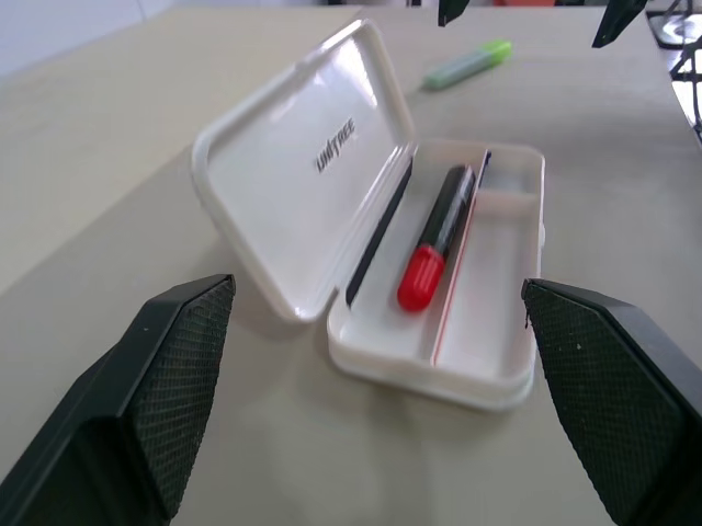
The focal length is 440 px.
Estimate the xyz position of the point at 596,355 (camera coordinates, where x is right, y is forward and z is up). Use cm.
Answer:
(4.2, 7.3, -1.6)

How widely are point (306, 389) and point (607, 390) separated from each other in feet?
0.378

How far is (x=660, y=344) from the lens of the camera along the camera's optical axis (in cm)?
6.6

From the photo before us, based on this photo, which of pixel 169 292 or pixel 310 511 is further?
pixel 310 511

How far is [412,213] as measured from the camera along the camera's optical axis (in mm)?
247

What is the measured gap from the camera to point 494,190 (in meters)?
0.249

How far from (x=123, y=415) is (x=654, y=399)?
2.87 inches

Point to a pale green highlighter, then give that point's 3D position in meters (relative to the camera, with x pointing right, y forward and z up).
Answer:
[471,65], at (0.114, 0.402, 0.189)

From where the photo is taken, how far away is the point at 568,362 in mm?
82

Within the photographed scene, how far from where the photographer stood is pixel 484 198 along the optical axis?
0.239m

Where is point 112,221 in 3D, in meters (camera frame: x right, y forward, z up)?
(-0.153, 0.276, 0.028)

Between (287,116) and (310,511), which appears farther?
(287,116)

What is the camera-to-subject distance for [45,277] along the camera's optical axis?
0.785 ft

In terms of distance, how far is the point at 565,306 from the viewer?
0.276 ft

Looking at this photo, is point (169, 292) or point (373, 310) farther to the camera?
point (373, 310)

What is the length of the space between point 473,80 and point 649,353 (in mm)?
390

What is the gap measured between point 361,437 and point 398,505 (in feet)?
0.084

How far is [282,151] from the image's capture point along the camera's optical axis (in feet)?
0.566
